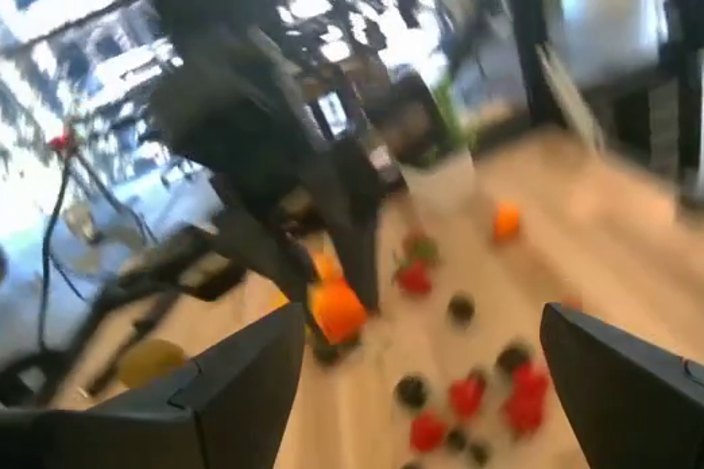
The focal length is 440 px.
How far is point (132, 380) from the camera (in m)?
0.427
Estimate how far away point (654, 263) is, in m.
0.360
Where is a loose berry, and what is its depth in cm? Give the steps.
Position in the image: (470, 396)
Edges: (466, 378), (466, 418)
Size in pixels = 418 - 378 = 40 px
Physical size ≈ 2.8 cm
Depth = focal length · physical size / size in pixels = 440 · 2.8 / 40 = 30.8 cm
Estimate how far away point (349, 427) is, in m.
0.337
